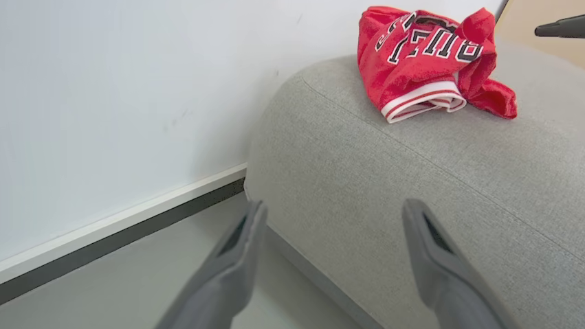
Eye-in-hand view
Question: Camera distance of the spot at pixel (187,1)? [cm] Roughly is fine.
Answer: Roughly 42 centimetres.

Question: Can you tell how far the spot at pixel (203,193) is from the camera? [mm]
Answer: It's roughly 624 millimetres from the lens.

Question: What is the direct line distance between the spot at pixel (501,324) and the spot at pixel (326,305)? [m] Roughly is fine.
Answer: Straight line: 0.52 metres.

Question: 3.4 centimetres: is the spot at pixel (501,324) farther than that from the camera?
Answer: yep

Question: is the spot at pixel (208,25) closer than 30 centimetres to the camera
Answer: nope

